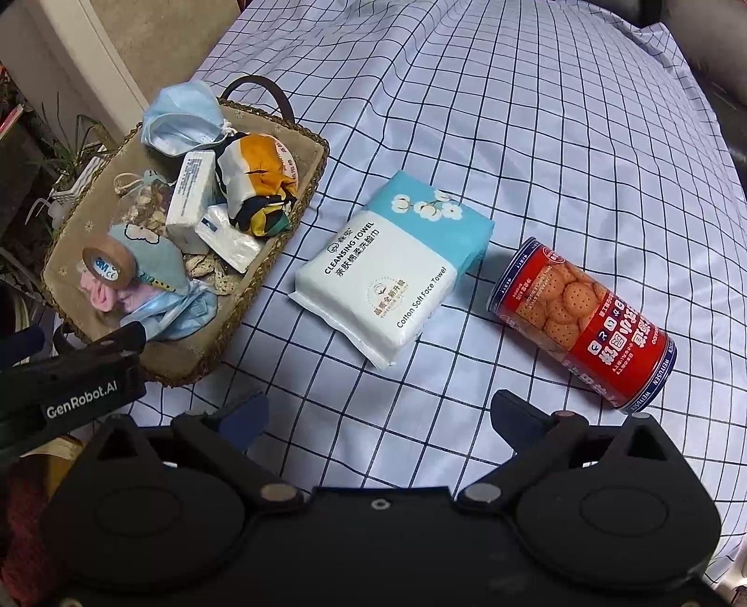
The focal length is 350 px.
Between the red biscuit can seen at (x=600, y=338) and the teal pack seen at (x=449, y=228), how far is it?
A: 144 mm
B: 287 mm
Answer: A
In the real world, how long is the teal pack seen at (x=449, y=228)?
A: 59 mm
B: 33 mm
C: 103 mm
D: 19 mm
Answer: C
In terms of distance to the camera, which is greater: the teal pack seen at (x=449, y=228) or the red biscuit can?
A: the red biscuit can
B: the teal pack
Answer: B
